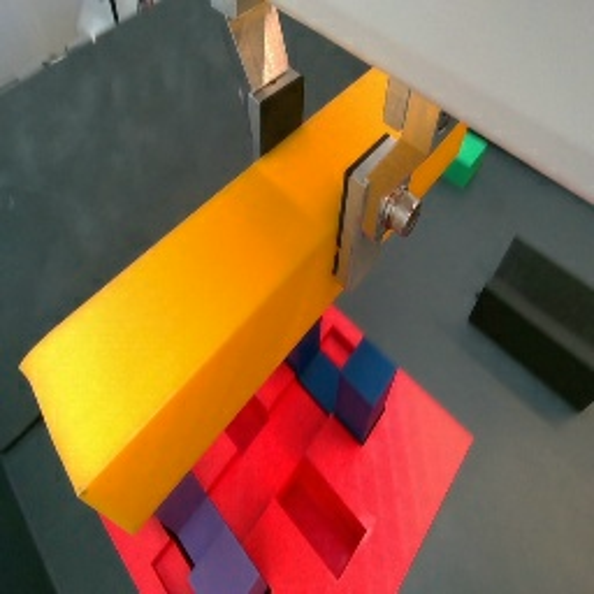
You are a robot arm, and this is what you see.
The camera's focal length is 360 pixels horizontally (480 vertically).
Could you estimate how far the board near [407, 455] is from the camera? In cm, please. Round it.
29 centimetres
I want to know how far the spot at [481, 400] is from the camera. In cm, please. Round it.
36 centimetres
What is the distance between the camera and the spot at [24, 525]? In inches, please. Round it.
13 inches
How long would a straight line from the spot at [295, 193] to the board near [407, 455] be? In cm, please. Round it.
21 centimetres
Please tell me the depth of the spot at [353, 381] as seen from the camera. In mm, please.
254 millimetres
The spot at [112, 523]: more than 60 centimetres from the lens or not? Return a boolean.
False
